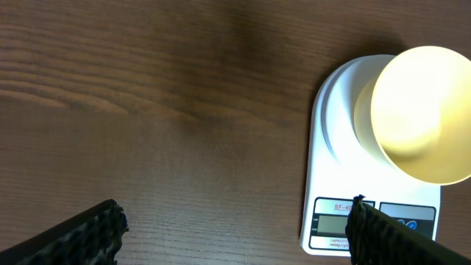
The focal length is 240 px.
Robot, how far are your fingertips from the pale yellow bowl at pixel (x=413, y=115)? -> 0.24 meters
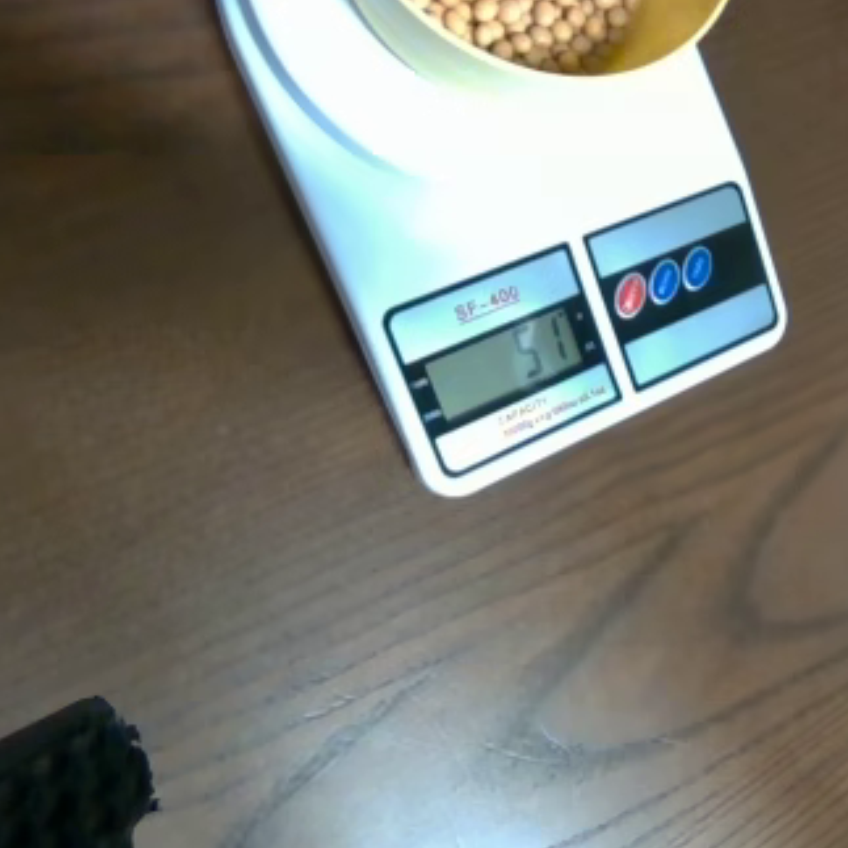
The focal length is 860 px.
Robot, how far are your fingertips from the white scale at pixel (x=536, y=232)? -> 0.21 meters
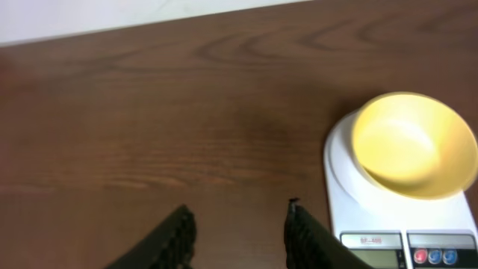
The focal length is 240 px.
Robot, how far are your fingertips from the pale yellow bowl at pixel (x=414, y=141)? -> 0.29 meters
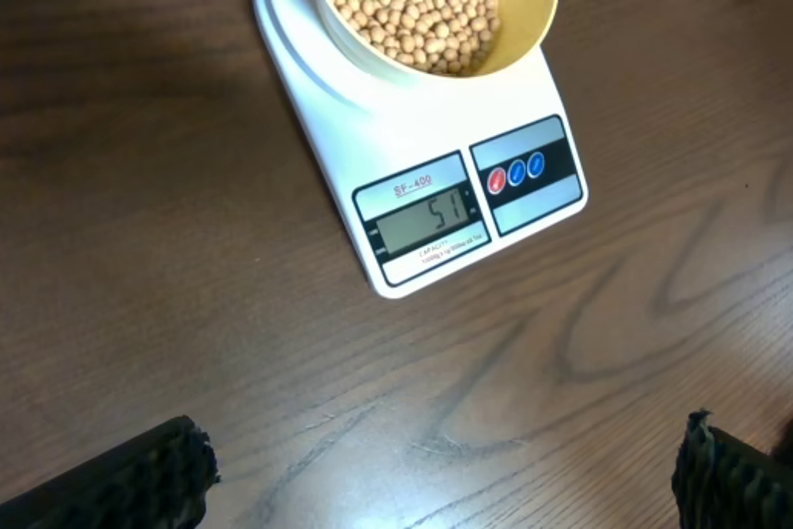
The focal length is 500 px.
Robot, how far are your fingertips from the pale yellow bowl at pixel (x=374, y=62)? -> 0.18 meters
